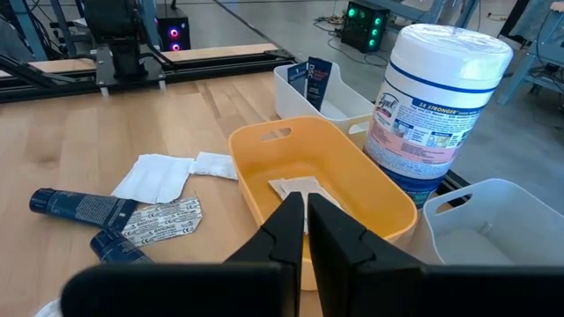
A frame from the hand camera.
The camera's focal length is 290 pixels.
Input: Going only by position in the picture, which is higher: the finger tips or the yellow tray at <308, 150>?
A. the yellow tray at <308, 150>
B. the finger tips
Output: A
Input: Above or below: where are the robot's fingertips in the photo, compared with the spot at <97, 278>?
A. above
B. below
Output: A
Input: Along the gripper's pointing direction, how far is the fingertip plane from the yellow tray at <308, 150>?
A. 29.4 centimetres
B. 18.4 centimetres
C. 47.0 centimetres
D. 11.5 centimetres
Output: A
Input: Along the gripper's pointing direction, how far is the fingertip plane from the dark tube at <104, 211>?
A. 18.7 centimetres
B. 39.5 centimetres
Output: A
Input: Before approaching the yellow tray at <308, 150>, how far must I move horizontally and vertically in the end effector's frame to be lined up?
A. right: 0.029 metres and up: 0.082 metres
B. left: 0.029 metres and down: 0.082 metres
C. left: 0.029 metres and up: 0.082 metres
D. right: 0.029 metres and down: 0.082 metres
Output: D
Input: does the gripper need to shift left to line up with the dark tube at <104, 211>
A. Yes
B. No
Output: A
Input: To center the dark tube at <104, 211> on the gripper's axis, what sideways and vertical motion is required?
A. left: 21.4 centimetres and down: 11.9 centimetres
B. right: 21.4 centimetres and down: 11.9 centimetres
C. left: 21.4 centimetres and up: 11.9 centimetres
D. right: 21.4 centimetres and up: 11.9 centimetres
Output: A
